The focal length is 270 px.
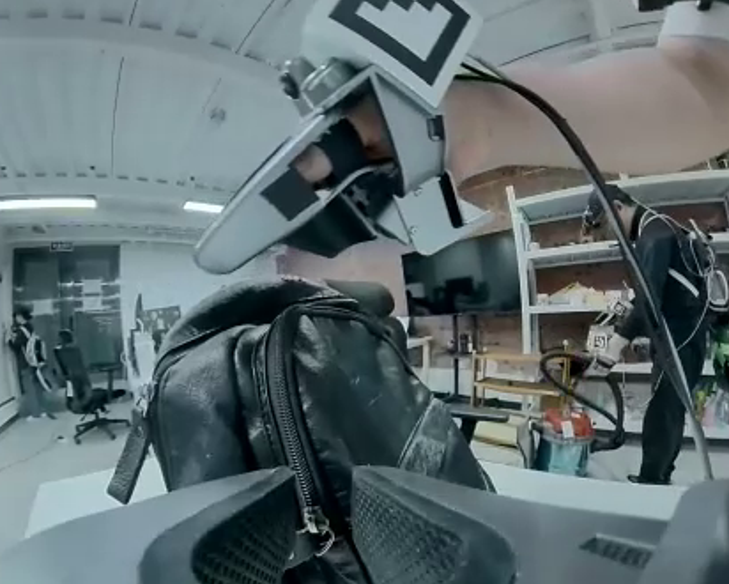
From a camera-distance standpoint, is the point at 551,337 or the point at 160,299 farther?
the point at 160,299

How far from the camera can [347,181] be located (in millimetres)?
141

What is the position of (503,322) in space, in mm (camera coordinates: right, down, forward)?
(1446, 285, 2695)

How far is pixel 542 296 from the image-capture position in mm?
2059

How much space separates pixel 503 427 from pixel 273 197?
104.87 inches

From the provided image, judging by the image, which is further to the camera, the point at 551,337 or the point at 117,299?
the point at 117,299

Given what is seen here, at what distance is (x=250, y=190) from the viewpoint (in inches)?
4.83

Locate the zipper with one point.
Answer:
[283,414]

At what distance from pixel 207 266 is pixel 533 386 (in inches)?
86.75

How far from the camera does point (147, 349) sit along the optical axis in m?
1.169

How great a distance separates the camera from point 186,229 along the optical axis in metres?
3.868

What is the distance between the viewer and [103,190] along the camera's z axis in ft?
7.123

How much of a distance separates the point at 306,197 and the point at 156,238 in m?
4.786

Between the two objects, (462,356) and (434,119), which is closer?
(434,119)

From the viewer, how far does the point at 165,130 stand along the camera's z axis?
1.942 m

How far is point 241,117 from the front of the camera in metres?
2.127

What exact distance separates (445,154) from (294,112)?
105.66 inches

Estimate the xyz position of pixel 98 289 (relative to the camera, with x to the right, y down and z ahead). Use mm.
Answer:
(-4157, -226, 3053)
